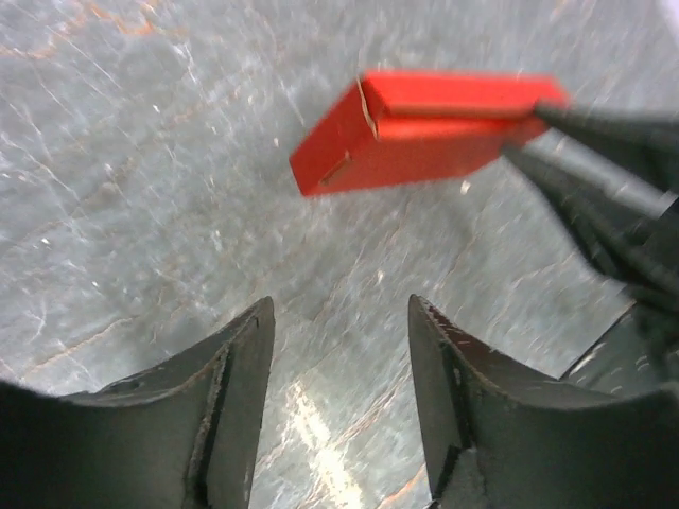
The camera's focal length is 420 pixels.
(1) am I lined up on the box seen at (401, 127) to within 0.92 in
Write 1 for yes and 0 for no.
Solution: 0
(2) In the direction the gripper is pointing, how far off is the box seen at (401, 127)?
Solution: 2.8 in
